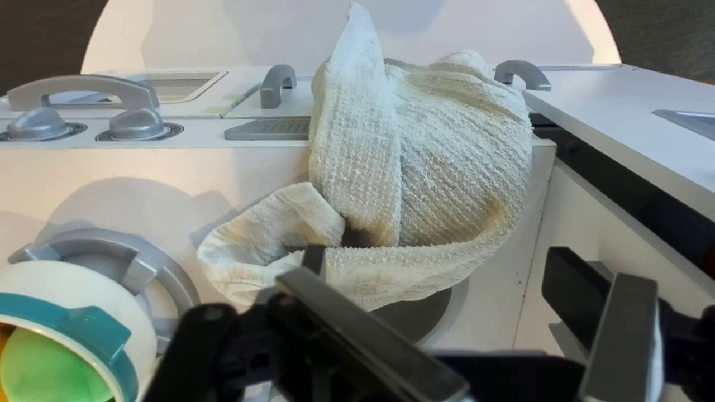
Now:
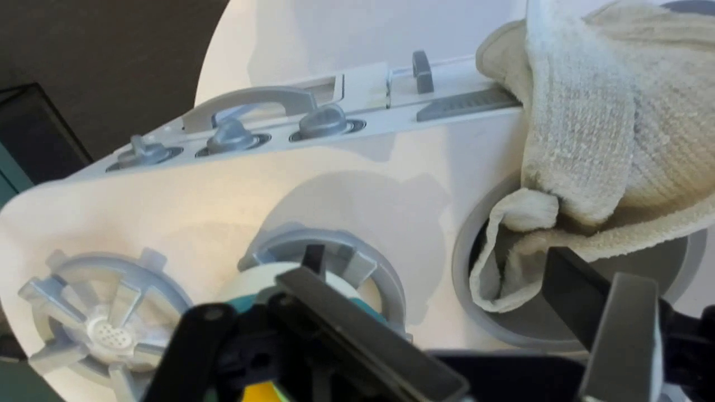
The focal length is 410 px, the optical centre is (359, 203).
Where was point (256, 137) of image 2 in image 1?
[70, 127]
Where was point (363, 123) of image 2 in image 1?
[180, 130]
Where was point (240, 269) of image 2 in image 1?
[10, 262]
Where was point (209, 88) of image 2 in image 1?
[96, 61]
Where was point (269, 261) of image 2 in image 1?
[46, 258]
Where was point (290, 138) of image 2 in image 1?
[98, 136]
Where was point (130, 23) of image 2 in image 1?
out of view
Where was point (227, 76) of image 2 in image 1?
[117, 51]
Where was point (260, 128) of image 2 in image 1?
[80, 118]
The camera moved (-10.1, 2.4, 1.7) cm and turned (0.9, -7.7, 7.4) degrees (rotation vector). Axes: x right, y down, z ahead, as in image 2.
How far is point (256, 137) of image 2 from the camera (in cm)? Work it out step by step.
Same point in image 1: (70, 127)
Lens distortion: small
Without the rotation = (70, 127) rotated by (-0.9, 7.7, -7.4) degrees = (140, 171)
Shift in x = 140 - 256 = -116 px
Pixels from centre = 140 - 359 = -219 px
Depth = (focal length * move right - pixels from centre * move ahead) / shift = (410 * (-10.1) - (-219) * 1.7) / (-116) = (-4141 - (-372.3)) / (-116) = -3768.7 / (-116) = 32.5 cm
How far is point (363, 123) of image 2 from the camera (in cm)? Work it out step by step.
Same point in image 1: (180, 130)
Lens distortion: small
Without the rotation = (180, 130) rotated by (-0.9, 7.7, -7.4) degrees = (236, 159)
Shift in x = 236 - 363 = -127 px
Pixels from centre = 236 - 359 = -123 px
Depth = (focal length * move right - pixels from centre * move ahead) / shift = (410 * (-10.1) - (-123) * 1.7) / (-127) = (-4141 - (-209.1)) / (-127) = -3931.9 / (-127) = 31.0 cm
